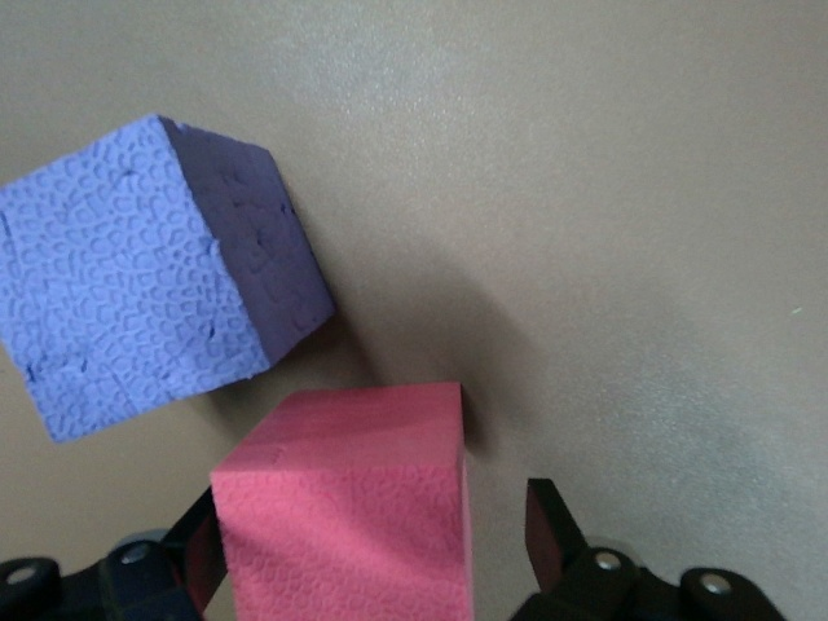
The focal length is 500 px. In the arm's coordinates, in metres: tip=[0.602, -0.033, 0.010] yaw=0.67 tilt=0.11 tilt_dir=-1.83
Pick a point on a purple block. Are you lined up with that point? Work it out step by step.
Purple block: at (162, 278)
Spot straight below the gripper: (386, 505)
Gap right in the image ≈ -0.038 m
Gap up in the image ≈ 0.079 m
Image right, in the arm's axes = (cos(yaw), sin(yaw)) = (cos(0.67), sin(0.67)) = (0.784, 0.621)
Image up, in the arm's axes = (-sin(yaw), cos(yaw)) = (-0.621, 0.784)
Move = gap right × image right + gap up × image up = -0.038 × (0.784, 0.621) + 0.079 × (-0.621, 0.784) = (-0.079, 0.038) m
New position = tip + move = (0.602, -0.033) + (-0.079, 0.038) = (0.523, 0.005) m
Distance to move = √((-0.079)² + 0.038²) = 0.088 m
Lined up (within 0.02 m)? 0.088 ≥ 0.02, so no
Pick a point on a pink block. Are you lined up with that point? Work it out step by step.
Pink block: at (340, 497)
Spot straight below the gripper: (386, 505)
Gap right in the image ≈ -0.003 m
Gap up in the image ≈ 0.027 m
Image right, in the arm's axes = (cos(yaw), sin(yaw)) = (cos(0.67), sin(0.67)) = (0.784, 0.621)
Image up, in the arm's axes = (-sin(yaw), cos(yaw)) = (-0.621, 0.784)
Move = gap right × image right + gap up × image up = -0.003 × (0.784, 0.621) + 0.027 × (-0.621, 0.784) = (-0.019, 0.019) m
New position = tip + move = (0.602, -0.033) + (-0.019, 0.019) = (0.583, -0.014) m
Distance to move = √((-0.019)² + 0.019²) = 0.027 m
Lined up (within 0.02 m)? 0.027 ≥ 0.02, so no
